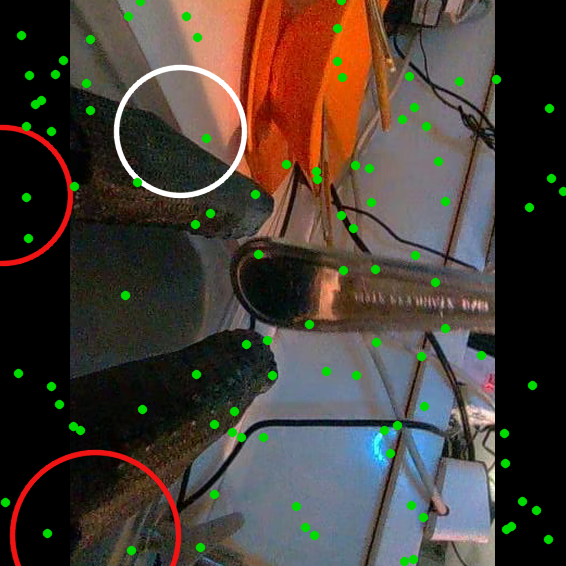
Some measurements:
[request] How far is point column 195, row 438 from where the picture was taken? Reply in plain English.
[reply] From where the picture was taken, point column 195, row 438 is about 7.3 cm away.
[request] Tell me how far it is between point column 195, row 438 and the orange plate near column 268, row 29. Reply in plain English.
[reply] The straight-line distance between point column 195, row 438 and the orange plate near column 268, row 29 is 29.7 cm.
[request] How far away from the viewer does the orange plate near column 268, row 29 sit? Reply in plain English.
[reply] Seen from the camera, the orange plate near column 268, row 29 lies at a depth of 29.2 cm.
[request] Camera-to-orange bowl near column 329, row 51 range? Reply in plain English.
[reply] The orange bowl near column 329, row 51 lies at roughly 26.9 cm from the camera.
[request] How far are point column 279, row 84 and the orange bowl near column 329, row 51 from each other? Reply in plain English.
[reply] Point column 279, row 84 and the orange bowl near column 329, row 51 are 5.7 cm apart.
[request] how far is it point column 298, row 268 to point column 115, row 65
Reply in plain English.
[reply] Going straight from point column 298, row 268 to point column 115, row 65 covers 13.8 cm.
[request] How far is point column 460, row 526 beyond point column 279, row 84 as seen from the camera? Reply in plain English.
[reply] The extra depth of point column 460, row 526 over point column 279, row 84 is 7.0 cm.
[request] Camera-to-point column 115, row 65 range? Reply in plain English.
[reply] Point column 115, row 65 appears at a camera distance of 17.4 cm.
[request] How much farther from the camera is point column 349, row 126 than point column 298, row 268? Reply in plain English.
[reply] Along the optical axis, point column 349, row 126 is offset behind point column 298, row 268 by 33.9 cm.
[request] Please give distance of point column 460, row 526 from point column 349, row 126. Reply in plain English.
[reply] The distance separating point column 460, row 526 and point column 349, row 126 is roughly 38.1 cm.
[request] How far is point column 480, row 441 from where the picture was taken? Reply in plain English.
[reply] The camera is separated from point column 480, row 441 by 49.1 cm.
